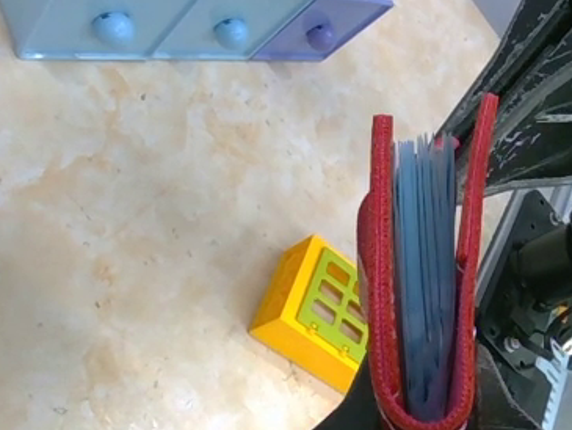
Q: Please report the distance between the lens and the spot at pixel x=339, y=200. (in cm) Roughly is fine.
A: around 48 centimetres
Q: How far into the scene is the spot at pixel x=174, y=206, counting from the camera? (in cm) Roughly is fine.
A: around 41 centimetres
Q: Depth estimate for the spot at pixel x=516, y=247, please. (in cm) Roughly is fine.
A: around 57 centimetres
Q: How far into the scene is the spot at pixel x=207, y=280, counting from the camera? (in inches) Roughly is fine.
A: around 16 inches
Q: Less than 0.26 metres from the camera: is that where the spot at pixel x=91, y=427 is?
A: no
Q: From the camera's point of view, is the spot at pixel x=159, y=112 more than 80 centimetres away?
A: no
